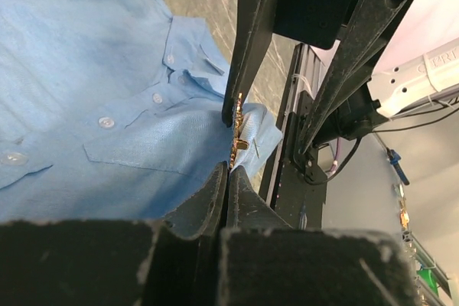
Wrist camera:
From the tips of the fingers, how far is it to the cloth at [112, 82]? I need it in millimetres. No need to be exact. about 191 millimeters
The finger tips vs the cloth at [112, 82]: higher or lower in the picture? lower
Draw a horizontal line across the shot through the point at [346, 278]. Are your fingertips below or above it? above
